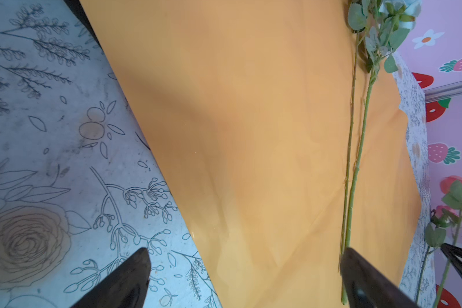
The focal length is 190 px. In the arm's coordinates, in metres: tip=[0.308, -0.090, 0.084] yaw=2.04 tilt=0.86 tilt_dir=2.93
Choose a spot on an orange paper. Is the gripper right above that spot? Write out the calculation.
Orange paper: at (247, 115)
Going straight down, the gripper lands at: (190, 229)
Gap right in the picture: about 0.053 m
Gap up in the picture: about 0.096 m
Picture right, in the arm's axes = (cos(yaw), sin(yaw)) = (cos(2.04), sin(2.04)) = (-0.452, 0.892)
Picture up, in the arm's axes = (-sin(yaw), cos(yaw)) = (-0.892, -0.452)
Move = gap right * picture right + gap up * picture up = 0.053 * (-0.452, 0.892) + 0.096 * (-0.892, -0.452) = (-0.110, 0.004) m
Target = tip + move = (0.308, -0.090) + (-0.110, 0.004) = (0.198, -0.086) m
Distance to move = sqrt((-0.110)^2 + 0.004^2) = 0.110 m
Lined up (within 0.02 m)? 0.110 >= 0.02, so no
